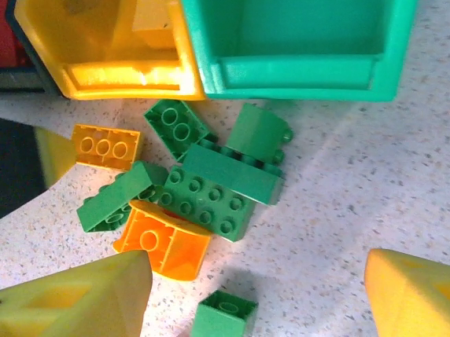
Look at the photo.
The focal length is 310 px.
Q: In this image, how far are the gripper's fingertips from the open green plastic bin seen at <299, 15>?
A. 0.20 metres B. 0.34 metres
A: A. 0.20 metres
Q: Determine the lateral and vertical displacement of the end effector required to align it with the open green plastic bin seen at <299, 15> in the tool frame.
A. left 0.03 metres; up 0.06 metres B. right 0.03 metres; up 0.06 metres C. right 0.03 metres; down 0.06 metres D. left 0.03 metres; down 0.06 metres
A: B. right 0.03 metres; up 0.06 metres
